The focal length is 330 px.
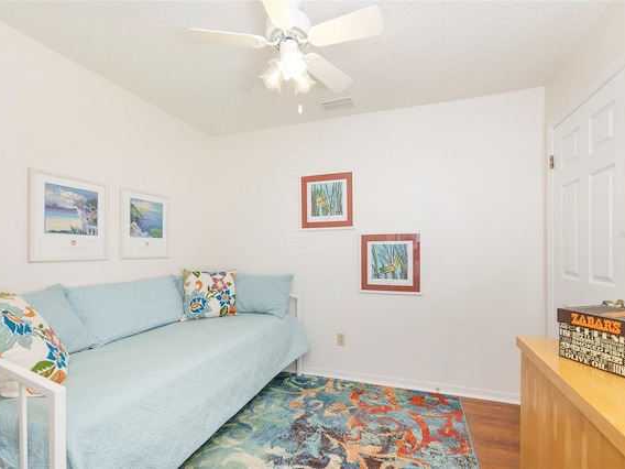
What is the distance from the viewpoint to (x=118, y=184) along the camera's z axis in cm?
243

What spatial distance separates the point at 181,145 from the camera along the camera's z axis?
122 inches

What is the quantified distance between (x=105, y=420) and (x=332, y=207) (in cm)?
224

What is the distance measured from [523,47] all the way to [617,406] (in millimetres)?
2000

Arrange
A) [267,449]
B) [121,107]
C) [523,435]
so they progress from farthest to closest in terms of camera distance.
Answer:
[121,107], [267,449], [523,435]

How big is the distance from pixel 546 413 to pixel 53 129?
2.84 metres

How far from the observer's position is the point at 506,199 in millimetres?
2550

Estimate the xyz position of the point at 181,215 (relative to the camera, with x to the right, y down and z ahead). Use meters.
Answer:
(-1.26, -0.18, 3.09)

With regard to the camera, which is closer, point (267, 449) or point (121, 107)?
point (267, 449)

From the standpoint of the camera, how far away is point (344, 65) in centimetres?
214

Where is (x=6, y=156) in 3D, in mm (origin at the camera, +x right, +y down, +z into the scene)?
(-1675, -424, 1748)

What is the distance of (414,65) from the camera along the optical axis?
84.7 inches

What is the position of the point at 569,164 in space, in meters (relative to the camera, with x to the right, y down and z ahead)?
(1.62, -0.44, 2.08)

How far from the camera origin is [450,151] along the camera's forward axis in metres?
2.69

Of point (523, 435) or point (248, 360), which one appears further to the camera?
point (248, 360)

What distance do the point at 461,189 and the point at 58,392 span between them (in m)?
2.74

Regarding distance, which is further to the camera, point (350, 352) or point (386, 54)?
point (350, 352)

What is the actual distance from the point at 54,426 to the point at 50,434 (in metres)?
0.04

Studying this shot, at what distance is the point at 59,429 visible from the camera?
3.35 feet

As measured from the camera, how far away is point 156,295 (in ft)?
8.19

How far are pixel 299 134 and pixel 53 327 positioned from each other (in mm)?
2389

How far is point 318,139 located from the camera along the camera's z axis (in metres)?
3.06

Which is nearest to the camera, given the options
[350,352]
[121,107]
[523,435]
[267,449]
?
[523,435]
